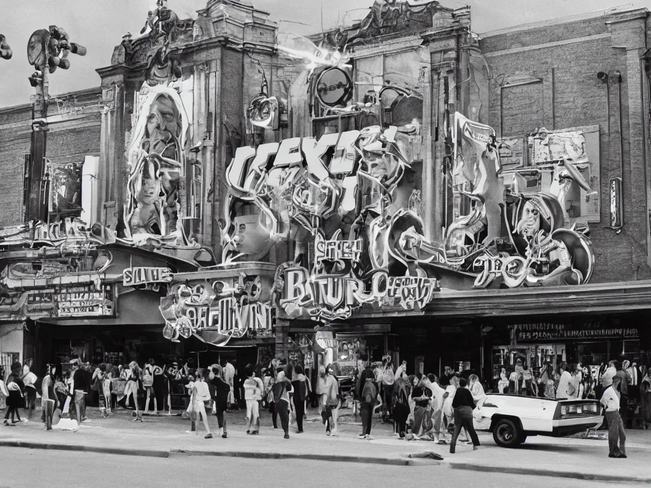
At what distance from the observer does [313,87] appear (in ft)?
126

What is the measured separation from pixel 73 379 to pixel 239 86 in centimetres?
1609

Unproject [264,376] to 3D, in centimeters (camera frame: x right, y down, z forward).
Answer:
(-191, 418, 3297)

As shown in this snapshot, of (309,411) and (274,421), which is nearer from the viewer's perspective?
(274,421)

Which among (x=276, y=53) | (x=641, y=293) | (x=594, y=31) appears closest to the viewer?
(x=641, y=293)

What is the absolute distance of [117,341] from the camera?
42.1 metres

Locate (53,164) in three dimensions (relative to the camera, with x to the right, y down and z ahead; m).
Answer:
(-11.78, -3.42, 45.25)

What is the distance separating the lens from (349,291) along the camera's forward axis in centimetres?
3306

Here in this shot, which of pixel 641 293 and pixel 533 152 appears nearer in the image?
pixel 641 293

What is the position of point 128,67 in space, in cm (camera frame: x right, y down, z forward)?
(-811, -728, 4300)

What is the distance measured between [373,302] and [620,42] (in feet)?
37.3

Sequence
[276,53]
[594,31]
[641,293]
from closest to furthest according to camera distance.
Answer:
[641,293] → [594,31] → [276,53]

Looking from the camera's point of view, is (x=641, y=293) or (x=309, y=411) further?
(x=309, y=411)

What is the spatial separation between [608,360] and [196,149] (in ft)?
56.6

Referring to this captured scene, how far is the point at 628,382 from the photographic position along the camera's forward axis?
27906 mm

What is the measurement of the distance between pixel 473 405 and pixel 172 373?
59.7ft

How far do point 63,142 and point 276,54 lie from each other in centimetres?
1113

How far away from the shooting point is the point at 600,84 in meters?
33.6

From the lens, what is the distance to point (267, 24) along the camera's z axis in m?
41.4

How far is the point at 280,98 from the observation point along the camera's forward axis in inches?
1586

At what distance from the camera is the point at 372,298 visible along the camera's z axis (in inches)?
1287

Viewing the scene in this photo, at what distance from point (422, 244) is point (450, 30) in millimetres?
7528

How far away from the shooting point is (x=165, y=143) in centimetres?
4125
